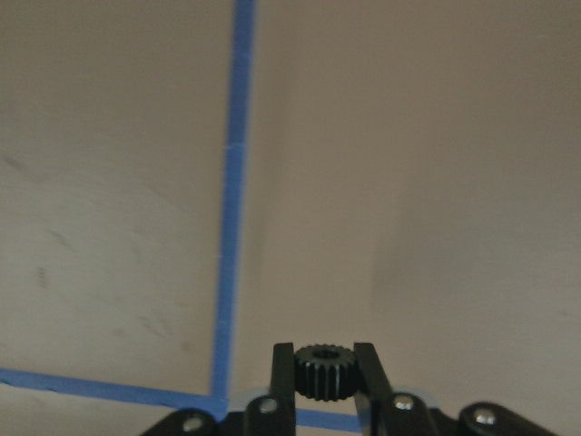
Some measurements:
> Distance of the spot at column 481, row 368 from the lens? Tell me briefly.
219 millimetres from the camera.
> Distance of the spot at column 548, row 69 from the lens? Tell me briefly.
193 millimetres from the camera.
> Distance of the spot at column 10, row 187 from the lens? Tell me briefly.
209 millimetres from the camera.
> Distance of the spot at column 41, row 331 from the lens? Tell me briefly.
222 millimetres from the camera.
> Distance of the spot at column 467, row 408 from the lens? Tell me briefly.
106 millimetres from the camera.
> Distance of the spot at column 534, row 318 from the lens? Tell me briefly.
214 millimetres from the camera.
